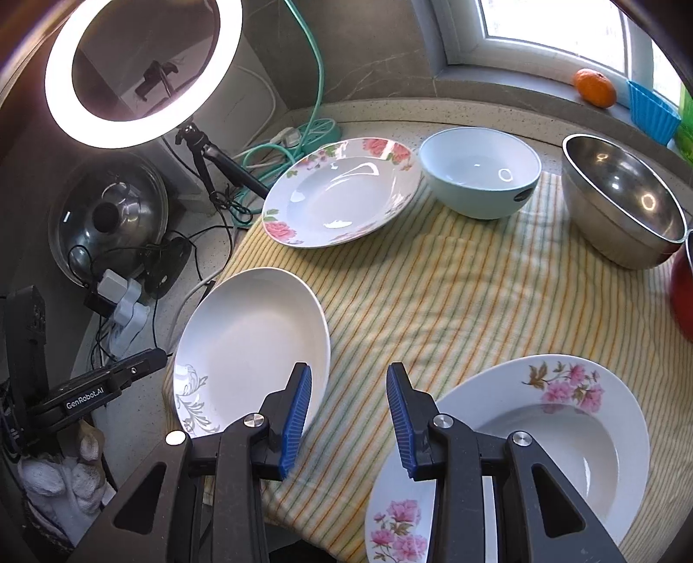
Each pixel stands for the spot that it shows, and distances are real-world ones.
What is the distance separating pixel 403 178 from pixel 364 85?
0.310 metres

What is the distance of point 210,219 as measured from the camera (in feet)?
1.511

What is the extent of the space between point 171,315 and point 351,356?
334 mm

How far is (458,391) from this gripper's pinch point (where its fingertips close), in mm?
67

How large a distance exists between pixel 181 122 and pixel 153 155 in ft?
0.766

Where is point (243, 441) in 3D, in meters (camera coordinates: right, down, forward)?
(-0.030, 0.040, 0.065)

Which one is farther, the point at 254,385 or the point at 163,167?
the point at 163,167

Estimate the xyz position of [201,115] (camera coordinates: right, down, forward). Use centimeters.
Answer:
(-28.0, -35.4, 36.0)

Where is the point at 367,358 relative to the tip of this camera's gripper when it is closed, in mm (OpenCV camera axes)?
(13, 7, 73)

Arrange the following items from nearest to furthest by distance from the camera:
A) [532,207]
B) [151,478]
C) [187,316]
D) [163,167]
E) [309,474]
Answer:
[151,478]
[309,474]
[532,207]
[187,316]
[163,167]

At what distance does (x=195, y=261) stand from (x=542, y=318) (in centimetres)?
46.5

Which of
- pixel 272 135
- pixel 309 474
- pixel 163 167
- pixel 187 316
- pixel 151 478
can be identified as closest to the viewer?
pixel 151 478

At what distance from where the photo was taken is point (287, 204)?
0.970ft

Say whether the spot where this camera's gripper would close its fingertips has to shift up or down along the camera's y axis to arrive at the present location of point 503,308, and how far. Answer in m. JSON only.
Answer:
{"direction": "up", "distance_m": 0.031}

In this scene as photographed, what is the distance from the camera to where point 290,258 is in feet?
0.910

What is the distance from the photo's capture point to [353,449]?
0.173 meters

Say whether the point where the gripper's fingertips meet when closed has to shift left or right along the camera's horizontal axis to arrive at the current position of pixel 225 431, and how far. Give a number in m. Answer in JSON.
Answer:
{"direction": "left", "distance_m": 0.038}

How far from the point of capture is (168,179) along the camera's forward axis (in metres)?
0.453

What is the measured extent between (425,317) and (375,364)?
5.3 centimetres

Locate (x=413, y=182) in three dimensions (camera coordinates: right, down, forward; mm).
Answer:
(61, -111, 229)

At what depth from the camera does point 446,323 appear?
0.192 m

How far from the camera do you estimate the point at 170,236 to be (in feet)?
1.601

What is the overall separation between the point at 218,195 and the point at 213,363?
27.2 centimetres

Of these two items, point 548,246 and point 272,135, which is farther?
point 272,135

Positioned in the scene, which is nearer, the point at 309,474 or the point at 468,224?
the point at 309,474

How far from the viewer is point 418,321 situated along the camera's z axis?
0.202 m

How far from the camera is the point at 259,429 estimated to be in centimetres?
7.2
